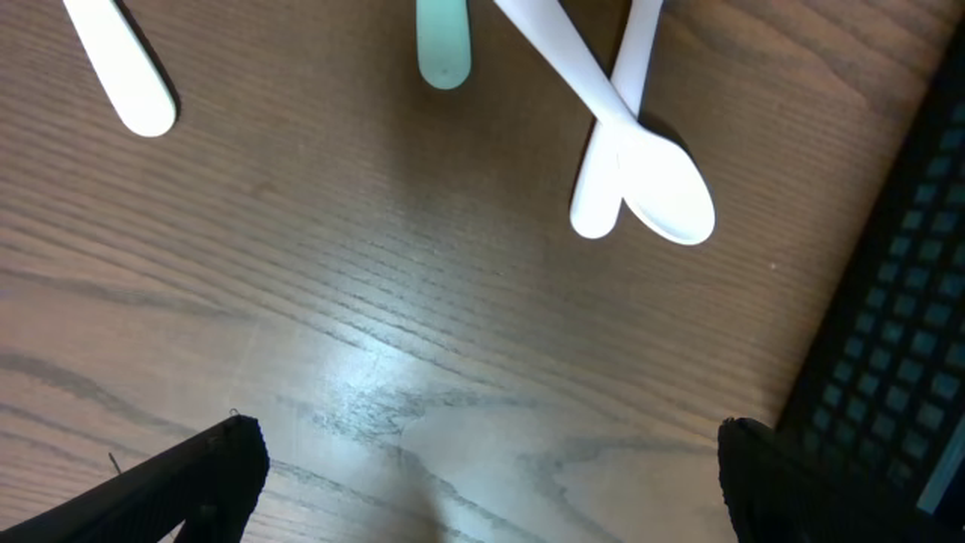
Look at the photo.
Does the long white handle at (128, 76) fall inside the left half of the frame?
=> Yes.
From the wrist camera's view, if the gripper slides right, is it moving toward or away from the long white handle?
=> Away from.
